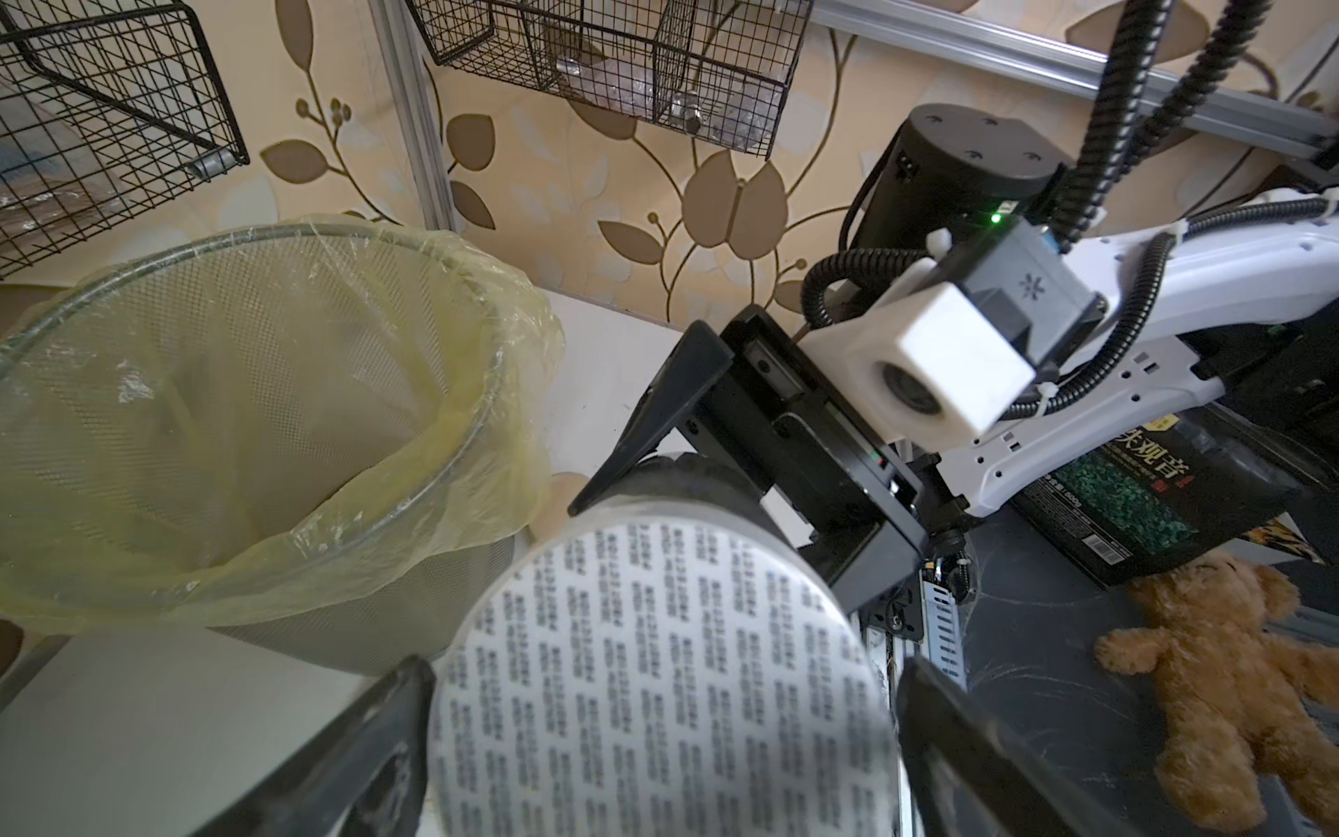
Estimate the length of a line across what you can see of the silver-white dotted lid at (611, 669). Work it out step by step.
Real span ≈ 7.3 cm
Endpoints: (445, 669), (872, 669)
Span in the image = 872 − 445 = 427 px
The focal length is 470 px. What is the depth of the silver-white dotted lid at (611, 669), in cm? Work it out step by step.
Distance = focal length × real span ÷ span in the image = 470 × 7.3 ÷ 427 = 8.0 cm
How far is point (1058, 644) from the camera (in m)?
0.537
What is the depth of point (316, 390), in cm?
42.1
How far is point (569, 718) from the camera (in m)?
0.080
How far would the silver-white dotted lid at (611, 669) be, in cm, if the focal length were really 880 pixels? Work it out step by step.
Distance = focal length × real span ÷ span in the image = 880 × 7.3 ÷ 427 = 15.0 cm
